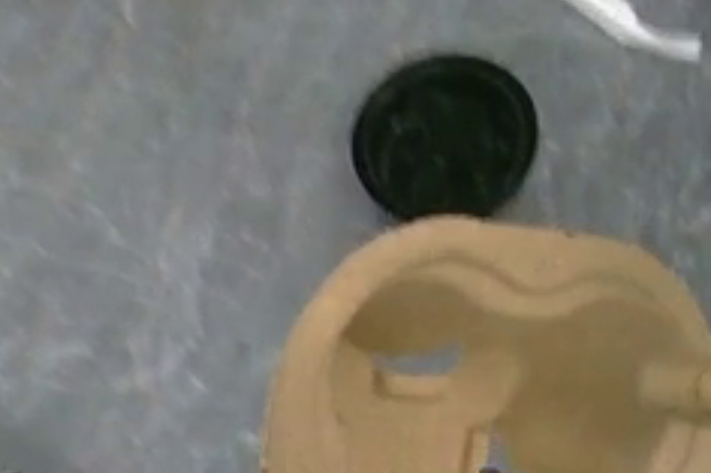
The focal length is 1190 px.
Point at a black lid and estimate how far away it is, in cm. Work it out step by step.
Location: (447, 131)
Opposite edges: (353, 137), (534, 137)
Apparent size = 534 - 353 = 181 px
Physical size: about 8.7 cm
Distance from the camera = focal length * physical size / apparent size = 1190 * 8.7 / 181 = 57.2 cm
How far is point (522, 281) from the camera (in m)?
0.223
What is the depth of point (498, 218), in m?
0.575
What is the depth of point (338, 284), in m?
0.208
